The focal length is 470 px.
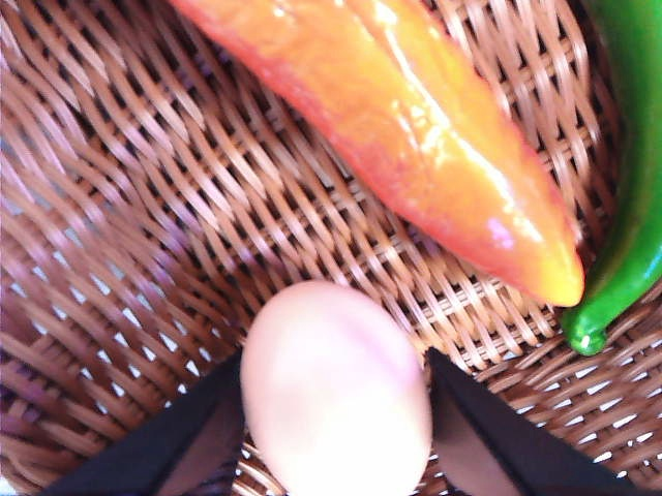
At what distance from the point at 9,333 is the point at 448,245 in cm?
9.2

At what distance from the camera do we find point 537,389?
0.137 metres

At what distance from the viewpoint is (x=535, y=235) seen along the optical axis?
10.3cm

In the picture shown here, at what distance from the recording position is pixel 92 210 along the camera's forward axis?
0.361 ft

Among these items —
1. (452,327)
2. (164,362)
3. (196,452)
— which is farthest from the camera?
(452,327)

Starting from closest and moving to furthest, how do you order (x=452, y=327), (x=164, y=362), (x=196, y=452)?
(x=196, y=452) < (x=164, y=362) < (x=452, y=327)

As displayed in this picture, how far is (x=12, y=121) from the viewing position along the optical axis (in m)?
0.102

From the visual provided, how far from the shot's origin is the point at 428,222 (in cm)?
10.3

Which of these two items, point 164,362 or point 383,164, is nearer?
point 383,164

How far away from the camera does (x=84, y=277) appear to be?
105mm

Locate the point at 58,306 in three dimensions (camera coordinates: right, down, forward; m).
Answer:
(-0.060, 0.012, 0.099)

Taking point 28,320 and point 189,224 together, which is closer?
point 28,320

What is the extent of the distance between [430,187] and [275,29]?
4.2 centimetres

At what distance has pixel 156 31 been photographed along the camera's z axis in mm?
108

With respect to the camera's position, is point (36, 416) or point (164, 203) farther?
point (164, 203)

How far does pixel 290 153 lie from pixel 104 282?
0.053m

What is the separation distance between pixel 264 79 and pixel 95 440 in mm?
81

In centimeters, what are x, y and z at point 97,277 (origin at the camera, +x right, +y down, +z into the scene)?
(-5.6, 0.7, 10.8)

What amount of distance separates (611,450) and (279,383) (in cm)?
9.0

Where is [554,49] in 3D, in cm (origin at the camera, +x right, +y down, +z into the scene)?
(4.8, -4.6, 10.9)

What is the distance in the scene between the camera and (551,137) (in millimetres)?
116

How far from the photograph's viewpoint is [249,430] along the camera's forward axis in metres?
0.103

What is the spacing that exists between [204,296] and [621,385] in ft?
0.379
